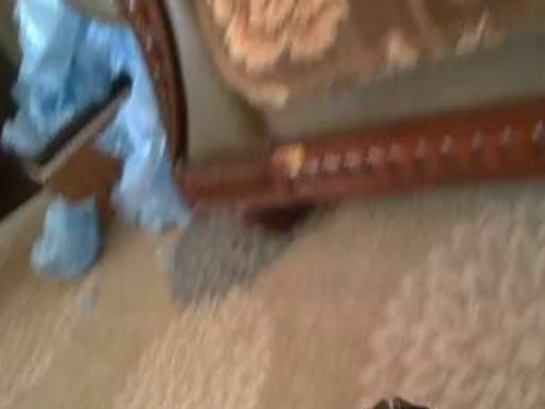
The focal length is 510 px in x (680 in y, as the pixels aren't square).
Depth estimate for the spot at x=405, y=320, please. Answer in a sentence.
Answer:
Measured from the camera, the spot at x=405, y=320 is 69.2 cm away.
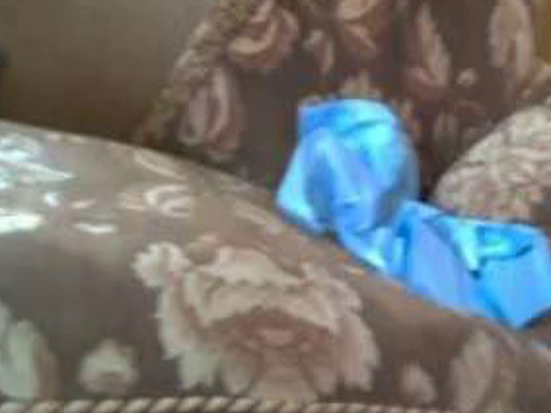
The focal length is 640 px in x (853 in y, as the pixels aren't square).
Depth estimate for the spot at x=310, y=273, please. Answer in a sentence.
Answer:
Measured from the camera, the spot at x=310, y=273 is 80.4 cm away.
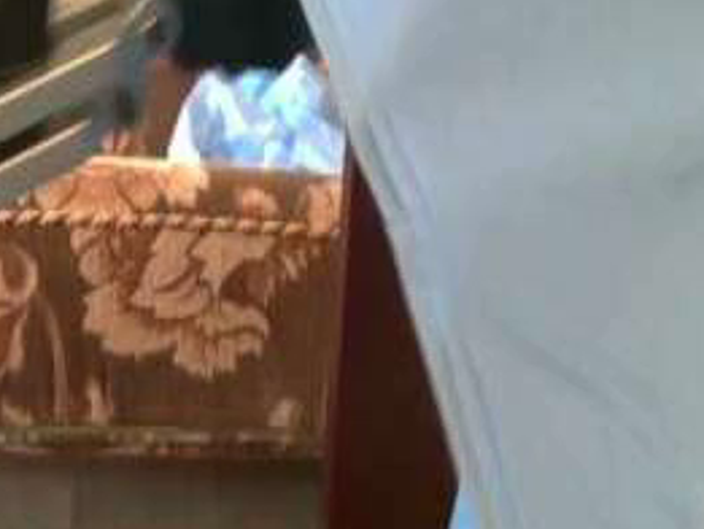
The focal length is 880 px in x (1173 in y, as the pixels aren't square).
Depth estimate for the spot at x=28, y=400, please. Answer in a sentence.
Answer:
Measured from the camera, the spot at x=28, y=400 is 81.0 cm away.
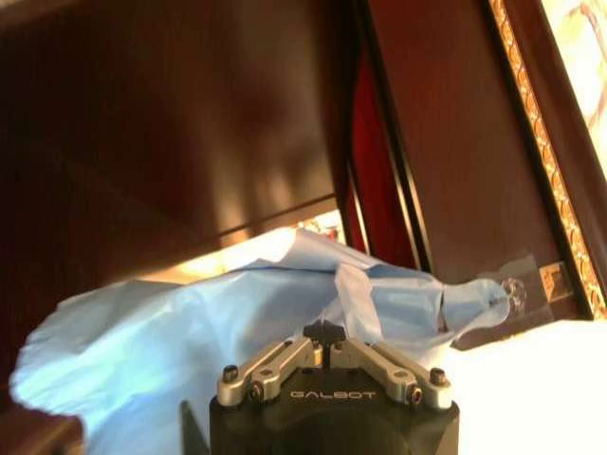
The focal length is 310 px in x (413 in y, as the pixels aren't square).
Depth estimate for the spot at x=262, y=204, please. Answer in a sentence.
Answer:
Measured from the camera, the spot at x=262, y=204 is 111.2 cm away.
